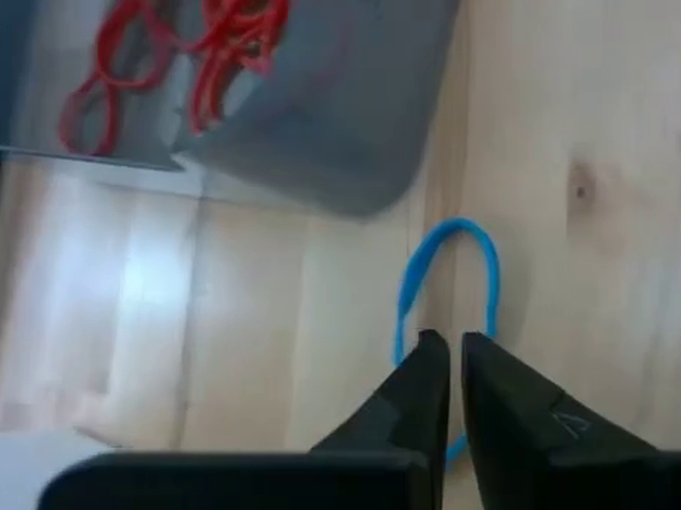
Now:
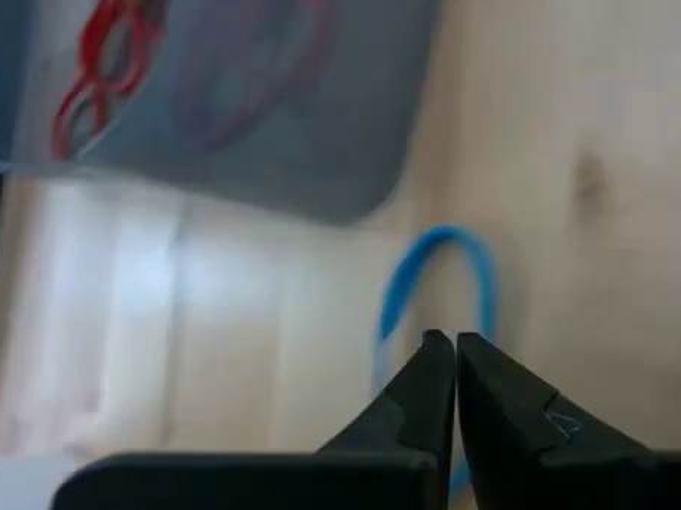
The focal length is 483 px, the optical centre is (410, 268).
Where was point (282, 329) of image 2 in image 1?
[300, 313]
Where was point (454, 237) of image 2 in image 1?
[465, 228]
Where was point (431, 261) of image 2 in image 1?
[443, 251]
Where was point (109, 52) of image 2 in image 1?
[123, 49]
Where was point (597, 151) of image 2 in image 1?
[590, 159]
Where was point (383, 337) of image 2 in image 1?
[401, 318]
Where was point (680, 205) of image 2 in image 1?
[659, 206]
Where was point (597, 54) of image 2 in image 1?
[591, 76]
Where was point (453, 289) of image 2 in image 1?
[463, 276]
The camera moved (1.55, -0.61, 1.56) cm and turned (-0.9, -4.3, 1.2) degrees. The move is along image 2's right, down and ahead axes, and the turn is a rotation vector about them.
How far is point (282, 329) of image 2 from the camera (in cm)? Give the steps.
In image 1: (300, 313)
Lens distortion: small
With the camera's turn undone = (300, 313) rotated by (0.9, 4.3, -1.2) degrees = (339, 307)
Shift in x = 339 - 282 = 57 px
Pixels from centre = 339 - 410 = -71 px
Depth = (focal length × move right - pixels from centre × move ahead) / shift = (483 × 1.55 - (-71) × 1.56) / 57 = (748.65 - (-110.76)) / 57 = 859.41 / 57 = 15.1 cm
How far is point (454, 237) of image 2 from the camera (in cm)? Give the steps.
In image 1: (465, 228)
Lens distortion: small
With the camera's turn undone = (465, 228) rotated by (0.9, 4.3, -1.2) degrees = (501, 218)
Shift in x = 501 - 454 = 47 px
Pixels from centre = 501 - 410 = 91 px
Depth = (focal length × move right - pixels from centre × move ahead) / shift = (483 × 1.55 - 91 × 1.56) / 47 = (748.65 - 141.96) / 47 = 606.69 / 47 = 12.9 cm
